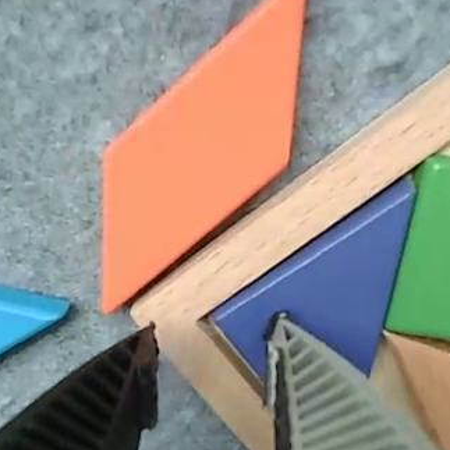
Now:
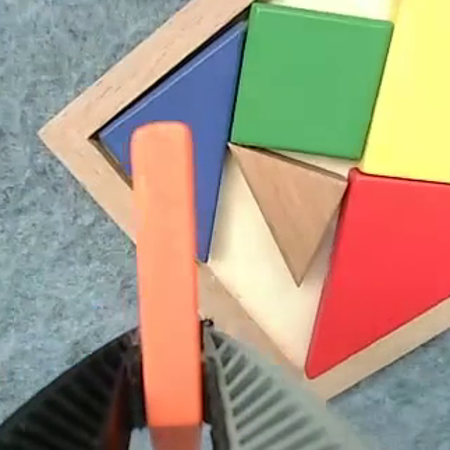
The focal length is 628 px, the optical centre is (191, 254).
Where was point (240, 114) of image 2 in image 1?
[401, 297]
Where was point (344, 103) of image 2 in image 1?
out of view
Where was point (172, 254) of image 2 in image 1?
out of view
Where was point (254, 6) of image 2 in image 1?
[429, 161]
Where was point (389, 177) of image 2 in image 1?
out of view
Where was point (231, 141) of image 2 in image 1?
[388, 328]
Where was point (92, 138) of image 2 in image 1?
[202, 321]
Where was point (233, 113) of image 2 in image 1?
[392, 295]
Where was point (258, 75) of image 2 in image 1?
[431, 249]
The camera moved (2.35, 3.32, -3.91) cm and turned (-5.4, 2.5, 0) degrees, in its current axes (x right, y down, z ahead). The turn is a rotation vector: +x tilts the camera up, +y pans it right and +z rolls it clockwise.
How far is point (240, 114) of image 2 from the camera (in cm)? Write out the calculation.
In image 1: (401, 297)
Lens distortion: small
Without the rotation = (401, 297) rotated by (5.4, -2.5, 0) degrees = (371, 238)
Shift in x = 371 − 240 = 131 px
Pixels from centre = 371 − 191 = 180 px
Depth = (focal length × move right − pixels from centre × move ahead) ÷ shift = (628 × 2.35 − 180 × (-3.91)) ÷ 131 = (1475.8 − (-703.8)) ÷ 131 = 2179.6 ÷ 131 = 16.6 cm
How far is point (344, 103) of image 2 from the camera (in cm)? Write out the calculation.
In image 1: out of view, so can't triangulate
Depth by eye ≈ 16.3 cm
